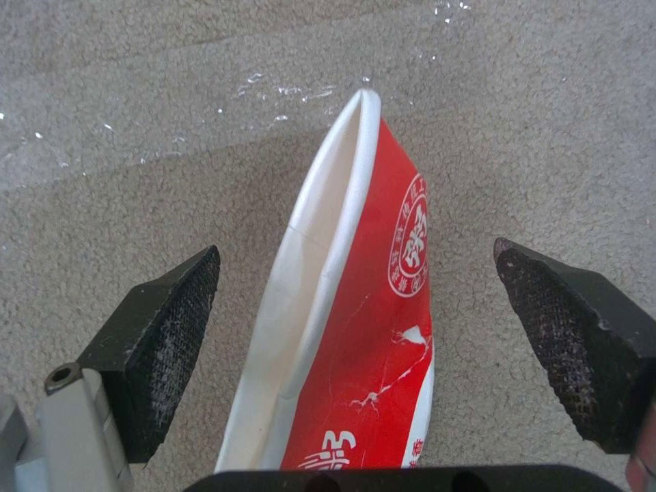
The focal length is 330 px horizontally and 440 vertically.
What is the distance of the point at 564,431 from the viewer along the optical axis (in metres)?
0.183

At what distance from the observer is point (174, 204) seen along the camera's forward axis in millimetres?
189

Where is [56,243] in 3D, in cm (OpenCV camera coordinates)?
(-15.0, 0.0, 18.5)

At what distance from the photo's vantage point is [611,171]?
194mm

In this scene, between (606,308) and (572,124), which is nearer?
(606,308)

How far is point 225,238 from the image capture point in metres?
0.188

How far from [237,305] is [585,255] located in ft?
0.646

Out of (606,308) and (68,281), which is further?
(68,281)

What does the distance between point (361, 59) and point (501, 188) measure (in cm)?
9.7

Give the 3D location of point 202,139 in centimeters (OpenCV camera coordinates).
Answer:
(-7.2, -4.4, 19.1)

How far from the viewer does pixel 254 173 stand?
19.1cm

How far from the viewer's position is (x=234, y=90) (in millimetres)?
193

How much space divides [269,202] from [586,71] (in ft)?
0.639

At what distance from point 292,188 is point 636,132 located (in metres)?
0.202

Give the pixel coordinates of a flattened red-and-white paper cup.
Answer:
(354, 322)

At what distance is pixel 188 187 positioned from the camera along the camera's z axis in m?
0.190

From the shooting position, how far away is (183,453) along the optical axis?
0.593 ft
